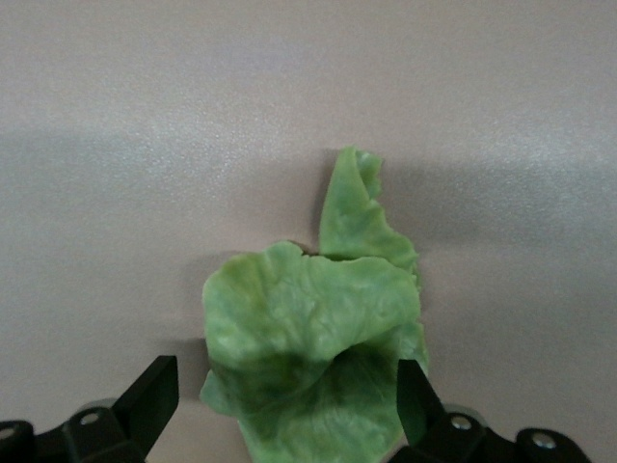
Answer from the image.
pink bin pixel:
Pink bin not found.
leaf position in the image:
(x=313, y=338)
